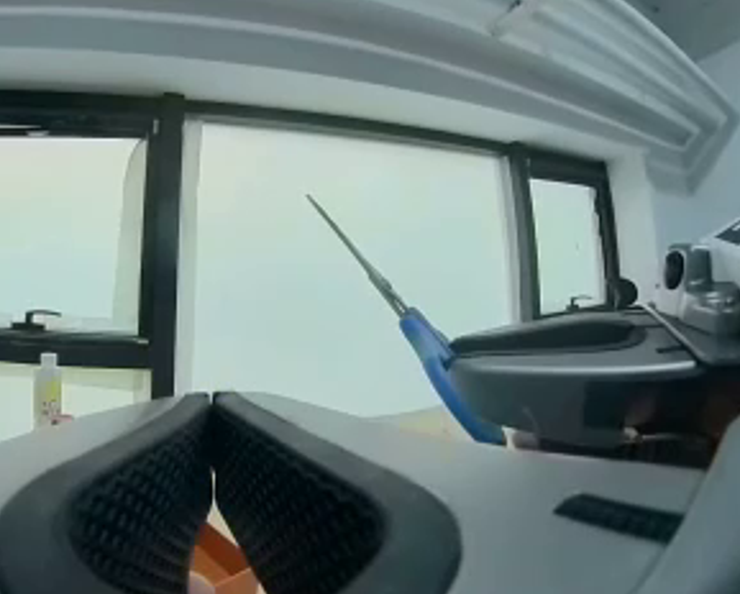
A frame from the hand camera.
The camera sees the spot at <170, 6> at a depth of 83.4 cm.
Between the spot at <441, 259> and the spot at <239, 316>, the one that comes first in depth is the spot at <239, 316>.
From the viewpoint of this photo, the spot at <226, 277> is 127.2 cm away.
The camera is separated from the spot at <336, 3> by 106.9 cm.
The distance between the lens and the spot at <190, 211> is 118.8 cm.
